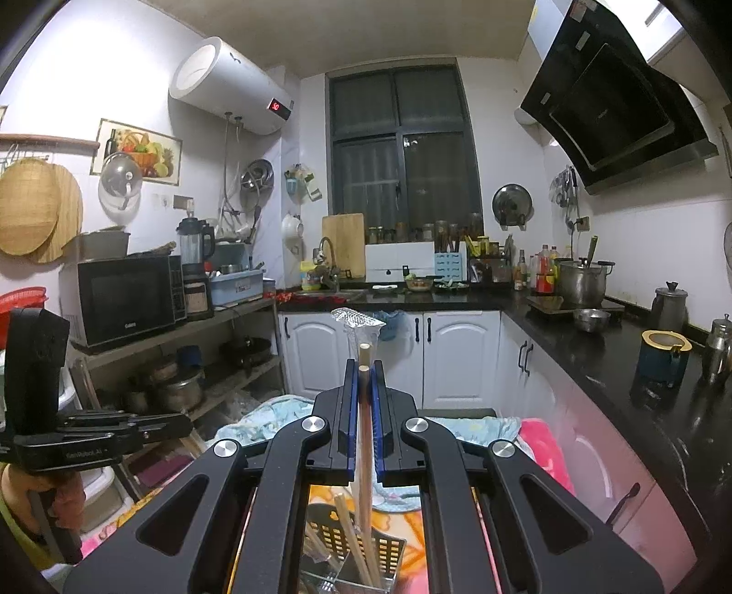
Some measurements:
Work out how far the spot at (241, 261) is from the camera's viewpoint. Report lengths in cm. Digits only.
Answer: 153.7
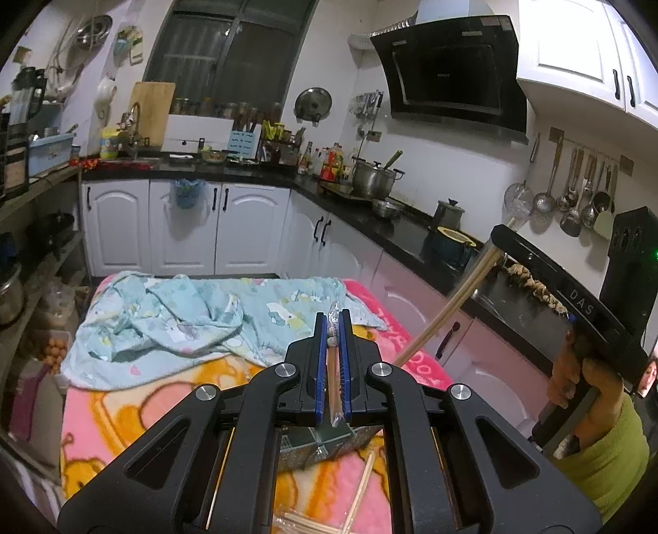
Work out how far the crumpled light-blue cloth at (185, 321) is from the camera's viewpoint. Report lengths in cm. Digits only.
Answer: 43.4
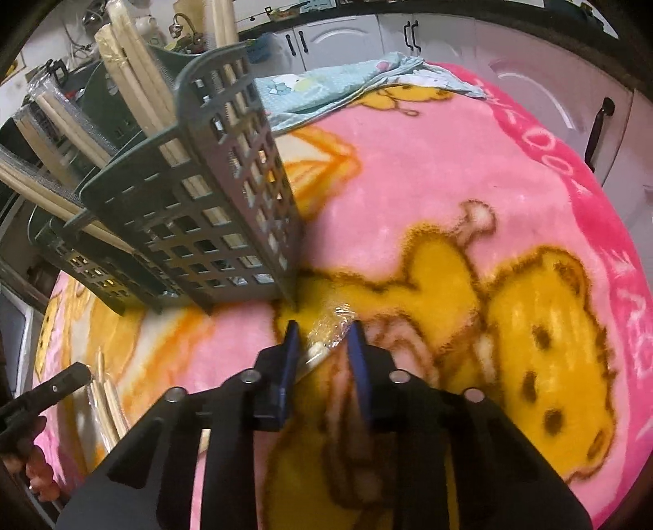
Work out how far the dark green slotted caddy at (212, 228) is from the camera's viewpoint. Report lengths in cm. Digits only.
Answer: 8.6
